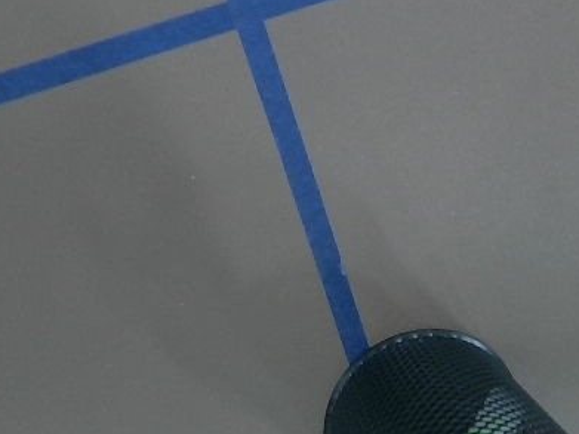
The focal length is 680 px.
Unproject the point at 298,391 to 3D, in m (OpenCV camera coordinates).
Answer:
(0.004, 0.070, 0.273)

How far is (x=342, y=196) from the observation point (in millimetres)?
259

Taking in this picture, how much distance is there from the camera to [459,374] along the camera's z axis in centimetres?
23.6

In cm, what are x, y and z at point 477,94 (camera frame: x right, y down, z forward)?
(7.2, -4.7, 25.6)

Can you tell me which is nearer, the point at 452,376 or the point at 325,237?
the point at 452,376

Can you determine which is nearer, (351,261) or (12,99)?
(12,99)

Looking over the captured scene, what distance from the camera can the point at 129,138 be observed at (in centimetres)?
25.0

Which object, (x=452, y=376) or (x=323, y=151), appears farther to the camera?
(x=323, y=151)

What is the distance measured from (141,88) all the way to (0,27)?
0.050 m

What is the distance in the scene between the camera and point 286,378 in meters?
0.272

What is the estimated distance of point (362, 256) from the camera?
10.42 inches

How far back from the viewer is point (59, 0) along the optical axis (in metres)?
0.239

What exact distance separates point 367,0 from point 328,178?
6.7cm

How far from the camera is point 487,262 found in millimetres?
269

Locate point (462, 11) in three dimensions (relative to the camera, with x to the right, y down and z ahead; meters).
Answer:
(0.064, -0.077, 0.250)

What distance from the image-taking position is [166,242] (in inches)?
10.15

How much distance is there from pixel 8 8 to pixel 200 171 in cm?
8.4

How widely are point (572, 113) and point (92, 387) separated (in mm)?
213

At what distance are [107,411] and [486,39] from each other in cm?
20.2

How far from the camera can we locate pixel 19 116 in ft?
0.805

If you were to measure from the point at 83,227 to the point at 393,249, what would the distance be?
116mm
